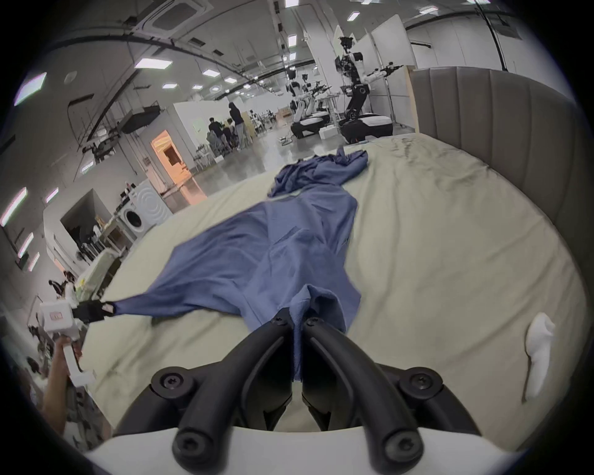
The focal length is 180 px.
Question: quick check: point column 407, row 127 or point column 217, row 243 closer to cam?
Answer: point column 217, row 243

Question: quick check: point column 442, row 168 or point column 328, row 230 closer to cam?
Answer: point column 328, row 230

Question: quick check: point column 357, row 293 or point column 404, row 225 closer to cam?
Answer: point column 357, row 293

